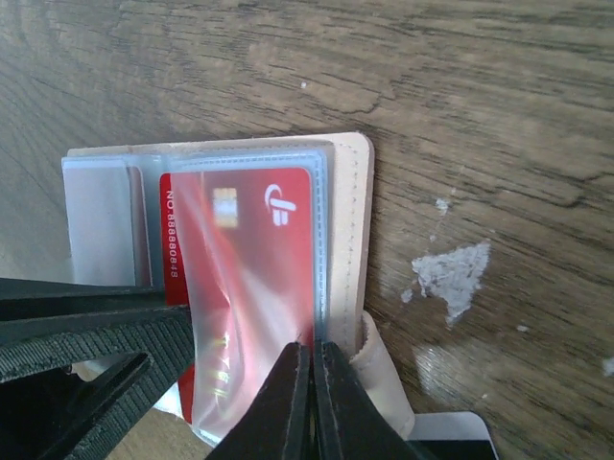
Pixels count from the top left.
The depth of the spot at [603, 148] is 62 mm.
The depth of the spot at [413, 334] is 86 mm.
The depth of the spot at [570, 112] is 64 mm.
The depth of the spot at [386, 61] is 84 mm.
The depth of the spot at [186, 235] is 119 mm.
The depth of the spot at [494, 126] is 72 mm.
